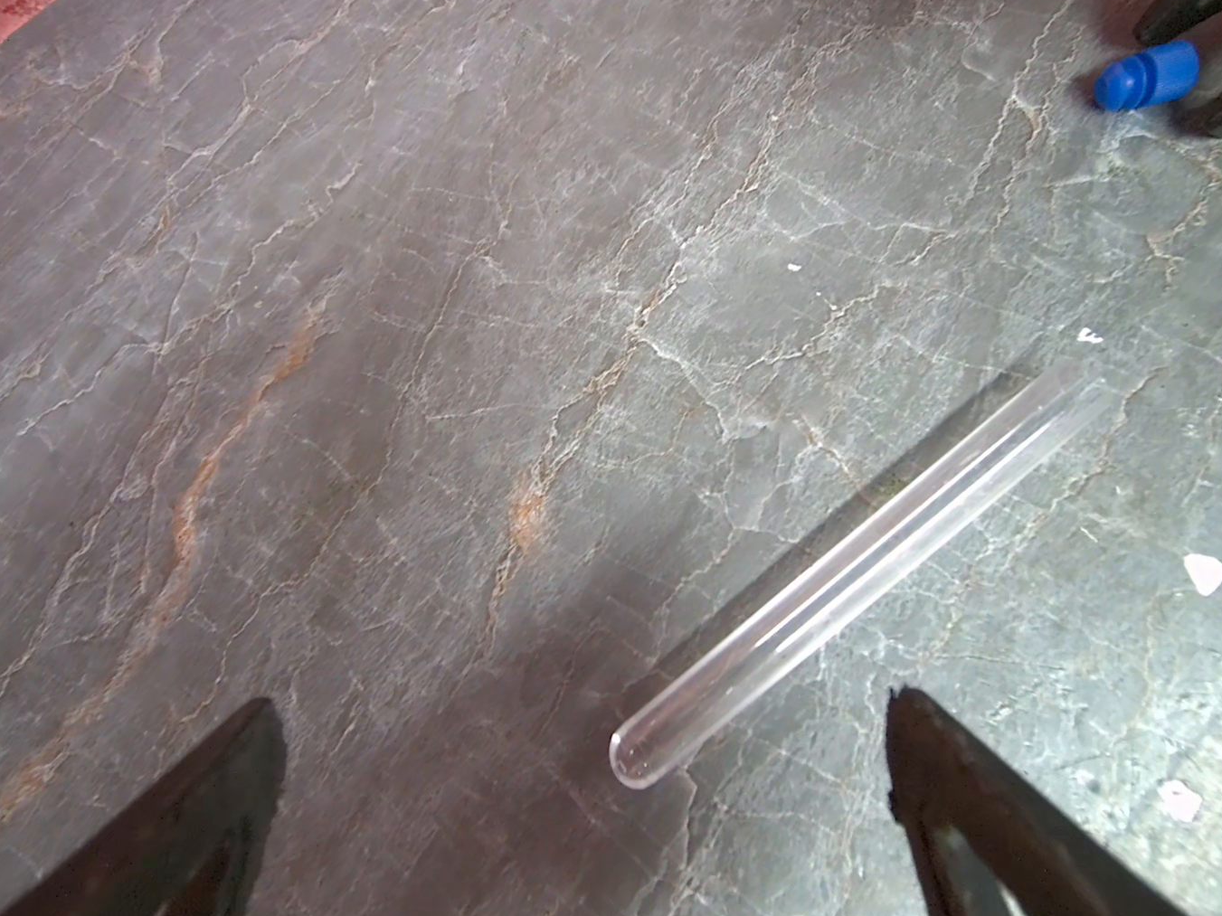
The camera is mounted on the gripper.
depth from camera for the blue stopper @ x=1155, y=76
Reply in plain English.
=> 177 mm or so.
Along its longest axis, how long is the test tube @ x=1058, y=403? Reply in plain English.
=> I make the test tube @ x=1058, y=403 about 159 mm.
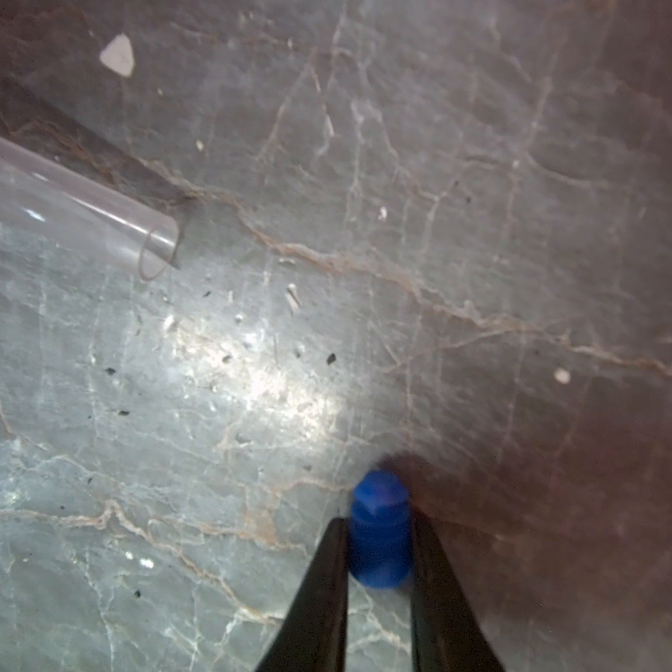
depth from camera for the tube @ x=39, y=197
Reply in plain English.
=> 100 mm or so.
